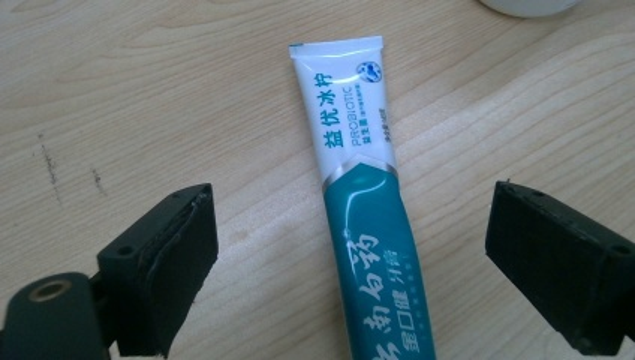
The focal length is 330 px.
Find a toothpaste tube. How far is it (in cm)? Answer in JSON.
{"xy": [337, 65], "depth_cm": 15.4}
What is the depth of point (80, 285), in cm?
6.0
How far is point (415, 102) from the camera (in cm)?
16.1
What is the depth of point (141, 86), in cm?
17.2
